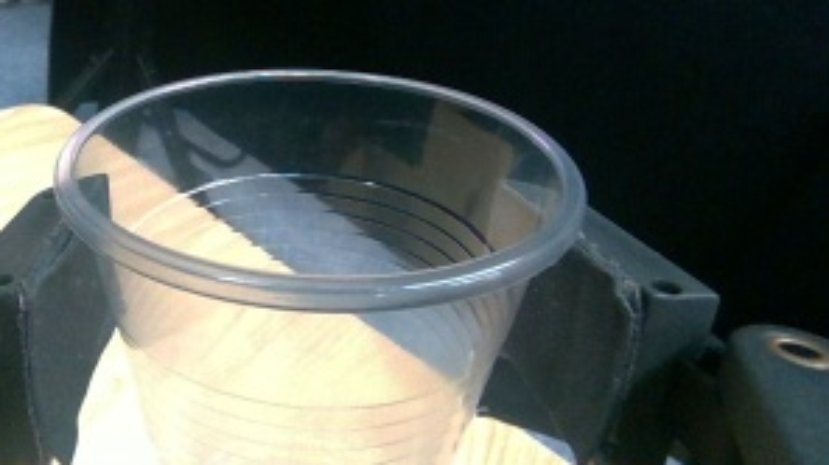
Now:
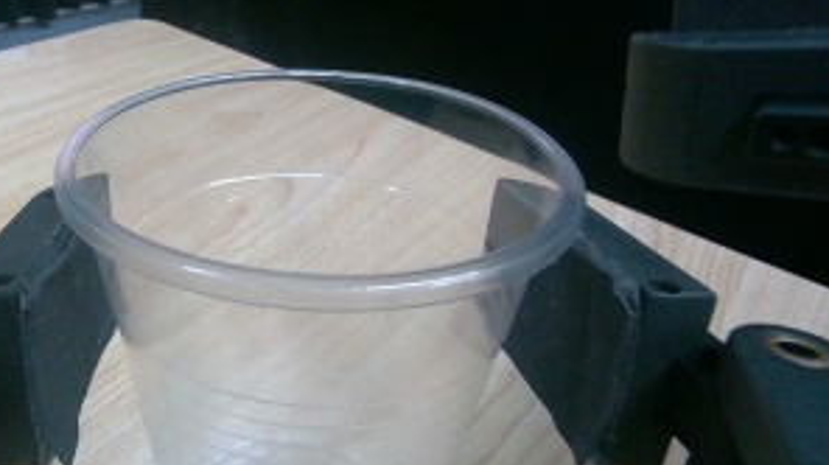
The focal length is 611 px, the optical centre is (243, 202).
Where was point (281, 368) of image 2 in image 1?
moved
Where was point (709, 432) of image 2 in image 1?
on the gripper
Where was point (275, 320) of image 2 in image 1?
moved
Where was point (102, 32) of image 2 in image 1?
[1, 118]
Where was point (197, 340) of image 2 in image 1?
moved
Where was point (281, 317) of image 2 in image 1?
moved
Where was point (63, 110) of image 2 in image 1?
out of view
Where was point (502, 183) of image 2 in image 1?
moved
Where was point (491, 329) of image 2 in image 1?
on the gripper
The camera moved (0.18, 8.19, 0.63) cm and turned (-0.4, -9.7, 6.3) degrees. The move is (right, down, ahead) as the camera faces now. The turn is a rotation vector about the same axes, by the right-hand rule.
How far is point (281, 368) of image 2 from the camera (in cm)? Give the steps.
Same point in image 1: it moved, so can't triangulate
Depth ≈ 6.7 cm
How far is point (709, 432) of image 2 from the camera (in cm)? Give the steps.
Same point in image 1: it moves with the camera, so can't triangulate
Depth ≈ 6.5 cm
